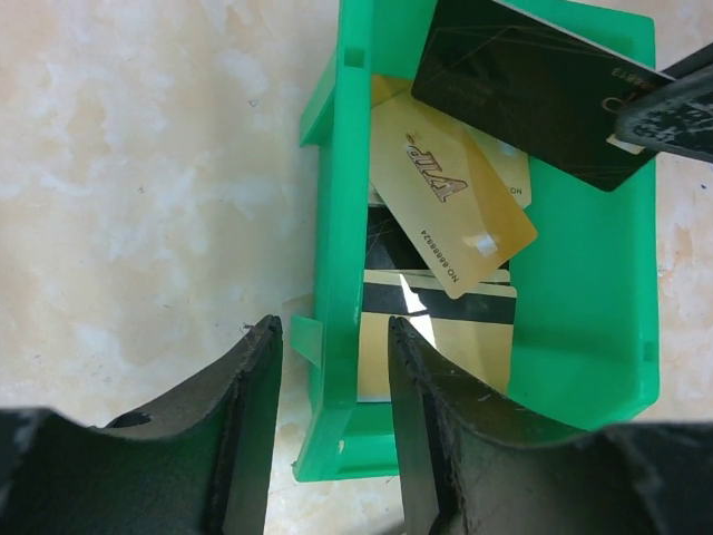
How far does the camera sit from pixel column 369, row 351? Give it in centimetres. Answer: Roughly 21cm from the viewpoint.
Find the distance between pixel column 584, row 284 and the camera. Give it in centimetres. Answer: 19cm or so.
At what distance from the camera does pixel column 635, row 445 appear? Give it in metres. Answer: It's about 0.03m away.
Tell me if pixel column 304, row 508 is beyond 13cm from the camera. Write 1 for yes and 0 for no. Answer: 1
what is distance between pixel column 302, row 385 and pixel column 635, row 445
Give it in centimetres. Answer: Roughly 19cm.
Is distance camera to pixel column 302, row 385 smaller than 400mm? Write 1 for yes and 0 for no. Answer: 1
